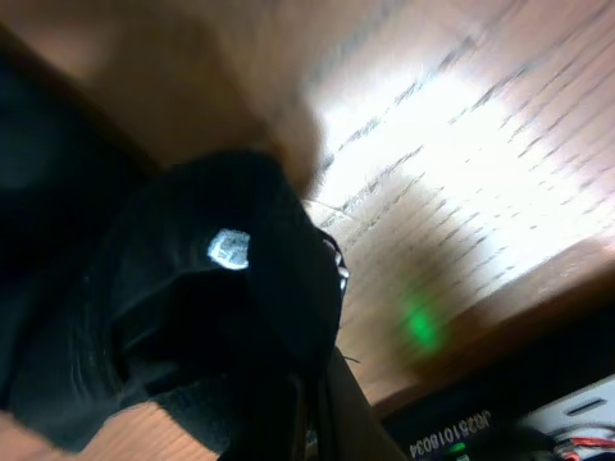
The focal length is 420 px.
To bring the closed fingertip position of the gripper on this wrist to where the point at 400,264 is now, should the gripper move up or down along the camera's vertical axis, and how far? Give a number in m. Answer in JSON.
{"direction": "up", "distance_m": 0.022}

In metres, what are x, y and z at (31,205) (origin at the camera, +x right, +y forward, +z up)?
(-0.077, 0.115, 0.007)

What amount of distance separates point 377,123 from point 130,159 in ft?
0.222

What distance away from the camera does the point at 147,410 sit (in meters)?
0.204

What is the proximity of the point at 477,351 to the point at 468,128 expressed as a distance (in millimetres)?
115

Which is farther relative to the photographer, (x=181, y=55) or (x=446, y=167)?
(x=446, y=167)

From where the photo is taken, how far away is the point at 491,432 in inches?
6.98

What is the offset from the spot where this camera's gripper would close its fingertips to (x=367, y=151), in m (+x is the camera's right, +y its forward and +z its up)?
(0.017, 0.022, 0.057)

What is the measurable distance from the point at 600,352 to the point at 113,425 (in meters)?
0.224

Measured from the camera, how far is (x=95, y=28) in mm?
91

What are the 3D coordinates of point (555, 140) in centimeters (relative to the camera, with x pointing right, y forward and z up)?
(7.1, 11.8, 2.6)

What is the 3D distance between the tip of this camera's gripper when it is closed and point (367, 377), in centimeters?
11.0

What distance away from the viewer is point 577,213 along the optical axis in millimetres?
137

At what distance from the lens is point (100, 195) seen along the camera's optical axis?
0.115 meters

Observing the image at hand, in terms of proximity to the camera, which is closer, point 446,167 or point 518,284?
point 446,167

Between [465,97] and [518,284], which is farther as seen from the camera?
[518,284]

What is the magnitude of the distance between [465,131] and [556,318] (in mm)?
107

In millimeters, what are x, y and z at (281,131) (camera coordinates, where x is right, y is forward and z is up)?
(-7, 111, 26)

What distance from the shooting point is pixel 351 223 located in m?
0.133

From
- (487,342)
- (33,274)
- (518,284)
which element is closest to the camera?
(33,274)

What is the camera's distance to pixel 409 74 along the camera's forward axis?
103mm

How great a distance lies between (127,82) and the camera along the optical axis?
0.099 metres

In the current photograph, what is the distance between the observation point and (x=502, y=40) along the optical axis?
0.324 ft

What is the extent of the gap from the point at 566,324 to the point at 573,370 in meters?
0.021

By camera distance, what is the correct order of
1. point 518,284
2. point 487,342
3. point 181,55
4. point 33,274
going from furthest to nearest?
point 487,342 → point 518,284 → point 33,274 → point 181,55

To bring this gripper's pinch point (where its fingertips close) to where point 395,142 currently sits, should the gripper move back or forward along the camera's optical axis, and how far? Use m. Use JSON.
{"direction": "forward", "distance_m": 0.020}

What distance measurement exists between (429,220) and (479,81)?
0.046 meters
